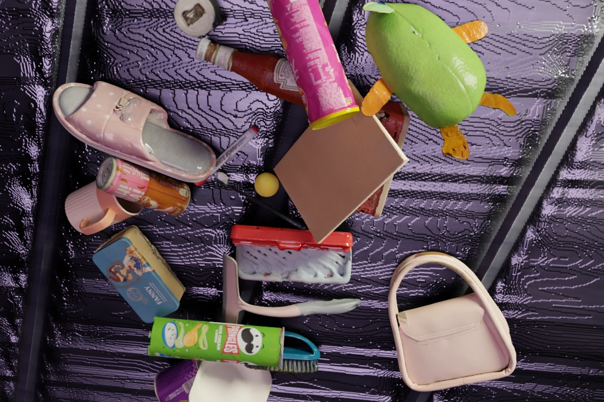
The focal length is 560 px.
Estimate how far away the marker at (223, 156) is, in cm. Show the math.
Opposite edges: (194, 184), (258, 127)
True span across the view ≈ 14.1 cm
Span in the image = √((258 - 194)² + (184 - 127)²) = 86 px
Distance = focal length · true span / span in the image = 560 · 14.1 / 86 = 91.8 cm
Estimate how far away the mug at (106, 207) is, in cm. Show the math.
Opposite edges: (75, 230), (136, 203)
True span across the view ≈ 11.1 cm
Span in the image = √((136 - 75)² + (230 - 203)²) = 67 px
Distance = focal length · true span / span in the image = 560 · 11.1 / 67 = 92.8 cm
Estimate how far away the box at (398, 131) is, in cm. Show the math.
Opposite edges: (396, 102), (373, 216)
True span across the view ≈ 17.7 cm
Span in the image = √((396 - 373)² + (216 - 102)²) = 116 px
Distance = focal length · true span / span in the image = 560 · 17.7 / 116 = 85.4 cm
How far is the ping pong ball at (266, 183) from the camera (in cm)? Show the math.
Opposite edges: (254, 184), (279, 184)
True span across the view ≈ 4.2 cm
Span in the image = 279 - 254 = 25 px
Distance = focal length · true span / span in the image = 560 · 4.2 / 25 = 94.1 cm
